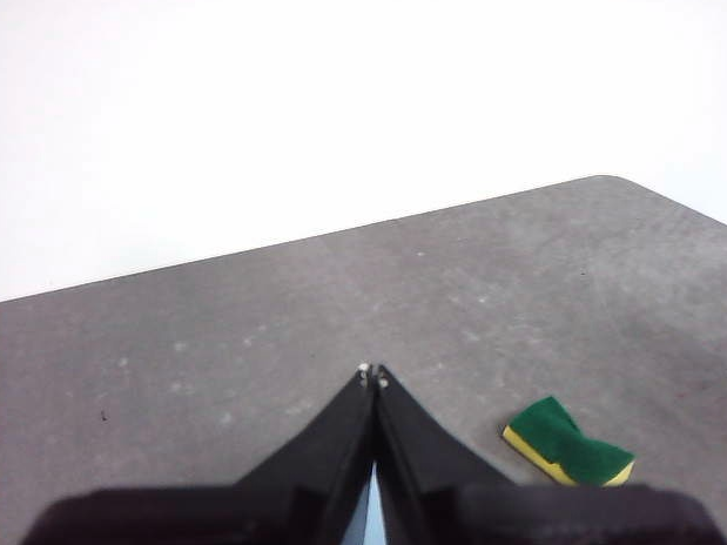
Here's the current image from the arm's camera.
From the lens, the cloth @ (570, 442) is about 50.2 cm away.
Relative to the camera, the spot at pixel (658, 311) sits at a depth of 74.0 cm.
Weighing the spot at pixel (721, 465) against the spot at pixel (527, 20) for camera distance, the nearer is the spot at pixel (721, 465).
